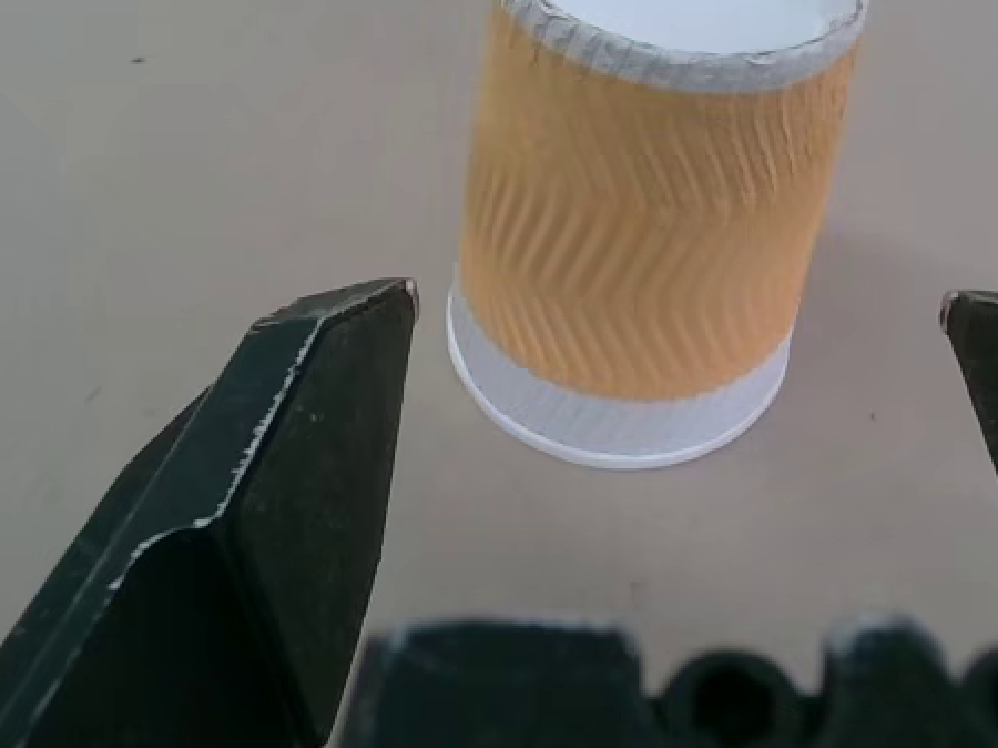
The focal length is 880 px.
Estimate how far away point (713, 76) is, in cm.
13.2
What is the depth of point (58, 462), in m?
0.155
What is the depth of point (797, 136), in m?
0.146
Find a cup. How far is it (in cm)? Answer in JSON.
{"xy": [670, 196], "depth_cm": 14.2}
